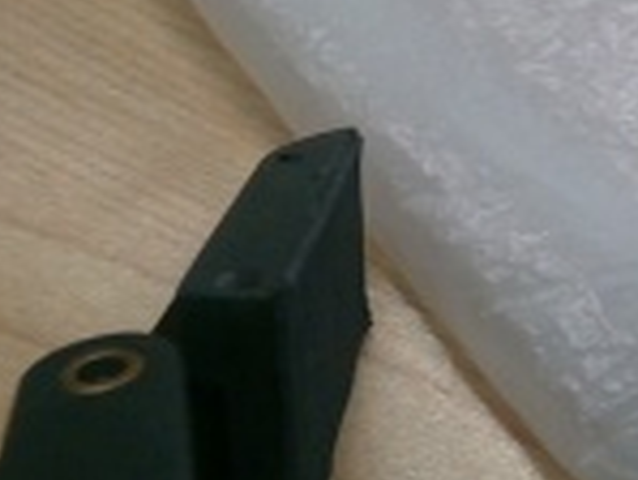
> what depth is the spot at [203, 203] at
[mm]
121 millimeters
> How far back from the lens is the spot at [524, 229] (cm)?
10.9 centimeters
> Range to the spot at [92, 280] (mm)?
118 millimeters
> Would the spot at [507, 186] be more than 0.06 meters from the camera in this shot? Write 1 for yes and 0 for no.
1
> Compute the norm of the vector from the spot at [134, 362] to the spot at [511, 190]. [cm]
5.7 centimeters
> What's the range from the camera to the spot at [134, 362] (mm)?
70 millimeters
